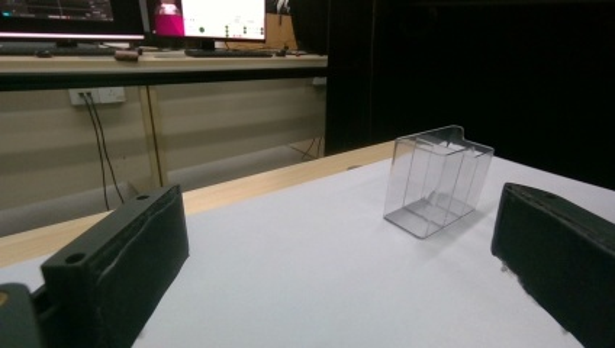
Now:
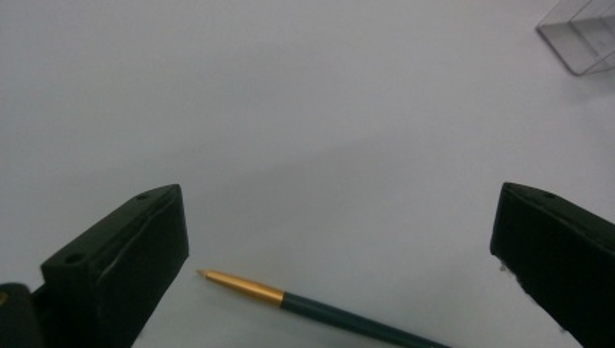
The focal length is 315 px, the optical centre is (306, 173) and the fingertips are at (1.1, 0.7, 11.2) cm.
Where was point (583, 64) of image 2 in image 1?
[423, 229]
